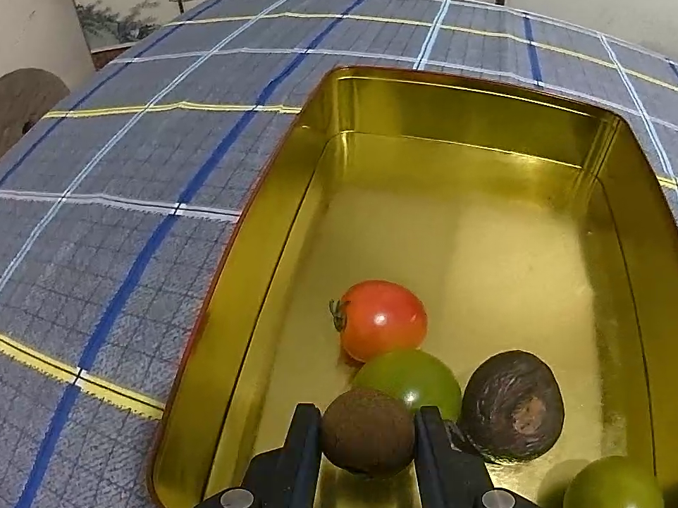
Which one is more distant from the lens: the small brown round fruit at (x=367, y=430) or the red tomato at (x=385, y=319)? The red tomato
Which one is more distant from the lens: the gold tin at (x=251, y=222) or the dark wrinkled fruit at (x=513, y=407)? The gold tin
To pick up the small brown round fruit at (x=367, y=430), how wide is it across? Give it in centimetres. 2.5 cm
